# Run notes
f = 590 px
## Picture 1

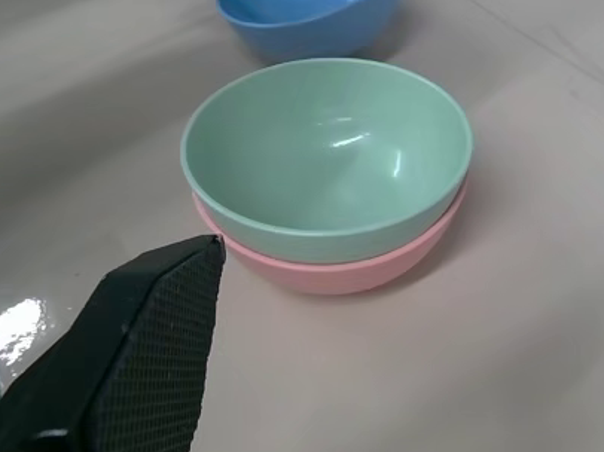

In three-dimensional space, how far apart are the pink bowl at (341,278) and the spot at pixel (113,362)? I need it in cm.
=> about 19.2 cm
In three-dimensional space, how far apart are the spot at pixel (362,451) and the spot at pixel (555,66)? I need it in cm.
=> about 29.7 cm
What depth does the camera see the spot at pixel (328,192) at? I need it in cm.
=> about 33.4 cm
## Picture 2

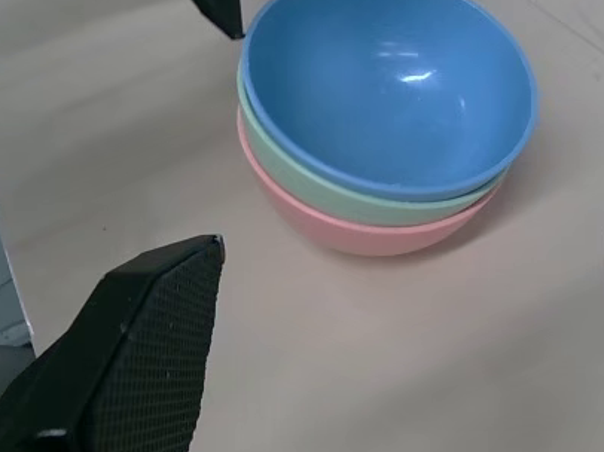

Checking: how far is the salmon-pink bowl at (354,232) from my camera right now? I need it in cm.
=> about 25.5 cm
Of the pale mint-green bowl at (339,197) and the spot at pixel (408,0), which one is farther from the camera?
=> the spot at pixel (408,0)
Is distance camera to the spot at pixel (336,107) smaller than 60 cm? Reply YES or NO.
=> YES
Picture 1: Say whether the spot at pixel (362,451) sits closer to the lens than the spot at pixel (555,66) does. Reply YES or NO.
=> YES
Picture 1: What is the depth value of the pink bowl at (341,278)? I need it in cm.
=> about 25.3 cm
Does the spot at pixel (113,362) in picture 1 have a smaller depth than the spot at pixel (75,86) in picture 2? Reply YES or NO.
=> YES
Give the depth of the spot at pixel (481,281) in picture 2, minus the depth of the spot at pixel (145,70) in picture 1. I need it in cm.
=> -14.1 cm
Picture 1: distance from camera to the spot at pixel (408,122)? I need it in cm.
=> about 31.5 cm
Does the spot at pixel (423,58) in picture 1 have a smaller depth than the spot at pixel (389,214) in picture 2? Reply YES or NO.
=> NO
